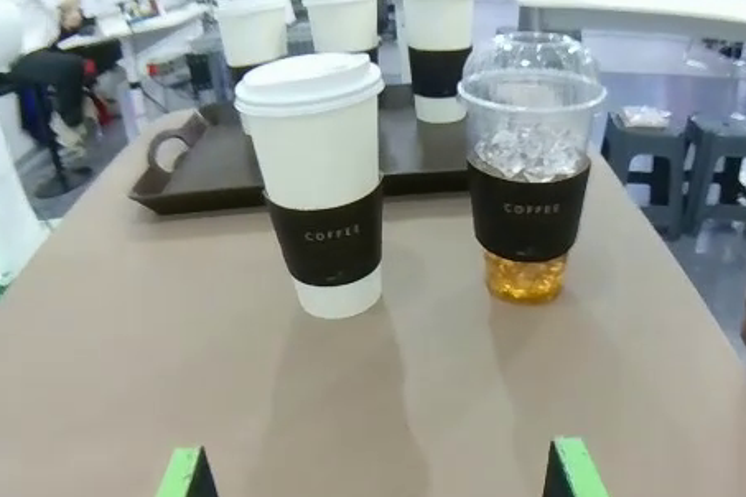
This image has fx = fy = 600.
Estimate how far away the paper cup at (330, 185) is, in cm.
37.4
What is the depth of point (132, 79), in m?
2.19
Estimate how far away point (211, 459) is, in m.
0.30
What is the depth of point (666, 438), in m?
0.30
